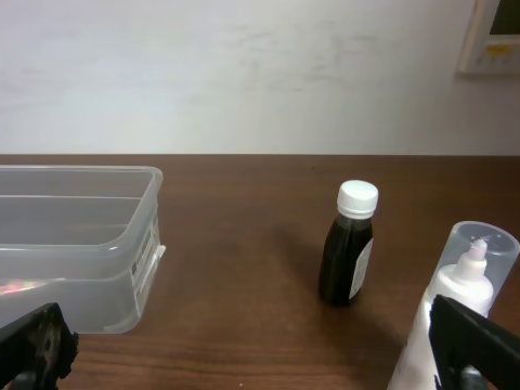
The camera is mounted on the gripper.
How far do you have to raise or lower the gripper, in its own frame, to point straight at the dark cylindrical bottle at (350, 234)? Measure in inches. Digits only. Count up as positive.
-3.1

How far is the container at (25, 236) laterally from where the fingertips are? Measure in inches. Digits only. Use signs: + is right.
-9.2

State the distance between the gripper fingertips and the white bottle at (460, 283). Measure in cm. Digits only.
13.8

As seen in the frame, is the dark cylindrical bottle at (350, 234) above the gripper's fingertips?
yes

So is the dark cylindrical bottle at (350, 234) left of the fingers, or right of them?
right

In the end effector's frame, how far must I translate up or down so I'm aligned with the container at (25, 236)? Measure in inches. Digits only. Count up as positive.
-5.3

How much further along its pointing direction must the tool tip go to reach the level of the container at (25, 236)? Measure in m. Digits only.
0.262

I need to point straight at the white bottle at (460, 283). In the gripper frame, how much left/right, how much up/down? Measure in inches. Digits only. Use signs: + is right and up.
4.4, -1.6

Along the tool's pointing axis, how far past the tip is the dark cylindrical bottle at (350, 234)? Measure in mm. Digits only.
175

